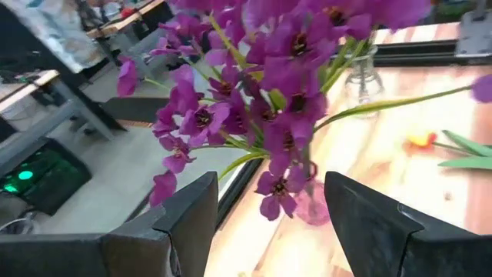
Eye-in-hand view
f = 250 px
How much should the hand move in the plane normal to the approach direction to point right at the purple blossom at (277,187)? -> 0.3 inches right / 0.8 inches down.
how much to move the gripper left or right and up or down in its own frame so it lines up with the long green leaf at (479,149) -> 12.7 inches right / 3.1 inches down.
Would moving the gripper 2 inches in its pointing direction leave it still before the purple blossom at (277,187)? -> Nope.
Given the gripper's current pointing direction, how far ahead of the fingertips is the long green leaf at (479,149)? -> 9.2 inches.
